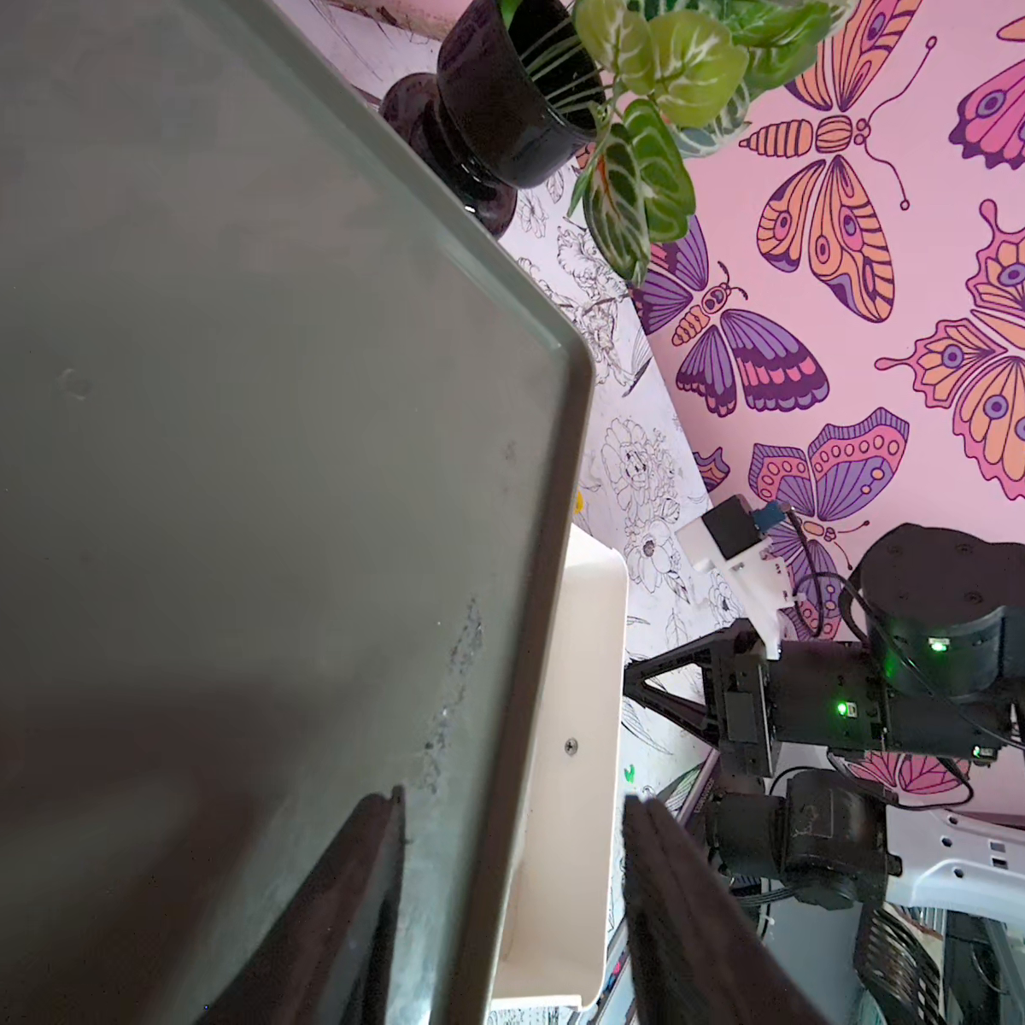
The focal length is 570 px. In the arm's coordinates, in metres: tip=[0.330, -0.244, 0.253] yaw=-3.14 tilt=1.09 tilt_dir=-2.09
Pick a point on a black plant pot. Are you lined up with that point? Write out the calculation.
Black plant pot: pixel (472, 115)
Spot straight below the gripper: (406, 815)
Gap right in the image ≈ 0.054 m
Gap up in the image ≈ 0.321 m
Image right, in the arm's axes = (cos(yaw), sin(yaw)) = (cos(-3.14), sin(-3.14)) = (-1.000, -0.002)
Image up, in the arm's axes = (-sin(yaw), cos(yaw)) = (0.002, -1.000)
Move = gap right × image right + gap up × image up = 0.054 × (-1.000, -0.002) + 0.321 × (0.002, -1.000) = (-0.053, -0.321) m
Goal = tip + move = (0.330, -0.244) + (-0.053, -0.321) = (0.277, -0.565) m
Length of the move = √((-0.053)² + (-0.321)²) = 0.325 m
Lined up (within 0.02 m)? 0.325 ≥ 0.02, so no
